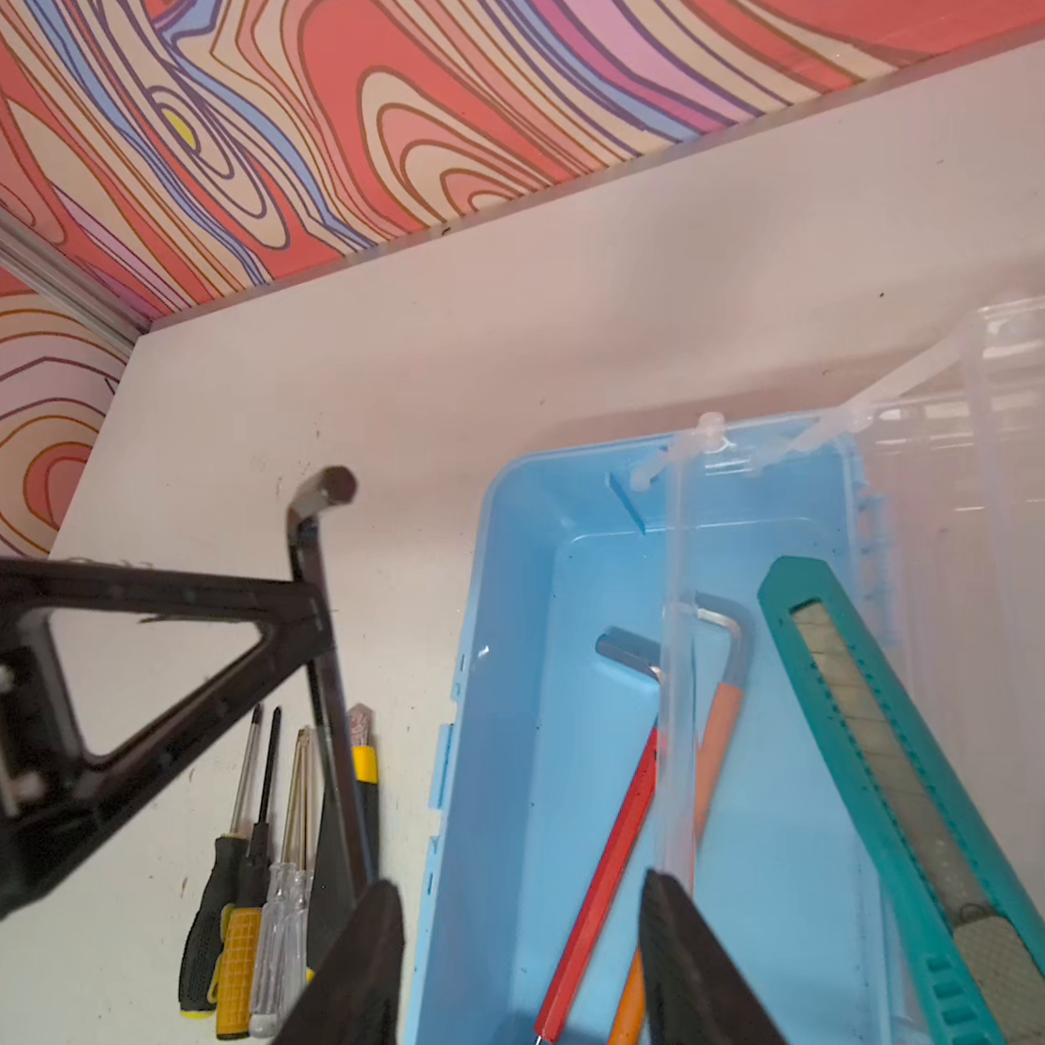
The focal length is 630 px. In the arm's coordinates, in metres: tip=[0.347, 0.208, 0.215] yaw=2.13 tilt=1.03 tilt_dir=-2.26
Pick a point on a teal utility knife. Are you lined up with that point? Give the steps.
Teal utility knife: at (968, 919)
Where the gripper would land if lowered vertically: (736, 906)
Offset right in the picture ≈ 0.069 m
Offset up in the picture ≈ -0.003 m
Picture right, in the arm's axes = (cos(yaw), sin(yaw)) = (cos(2.13), sin(2.13)) = (-0.531, 0.848)
Picture up, in the arm's axes = (-sin(yaw), cos(yaw)) = (-0.848, -0.531)
Move = offset right × picture right + offset up × picture up = 0.069 × (-0.531, 0.848) + (-0.003) × (-0.848, -0.531) = (-0.034, 0.060) m
Target = tip + move = (0.347, 0.208) + (-0.034, 0.060) = (0.313, 0.268) m
Distance to move = √((-0.034)² + 0.060²) = 0.069 m
Lined up (within 0.02 m)? 0.069 ≥ 0.02, so no
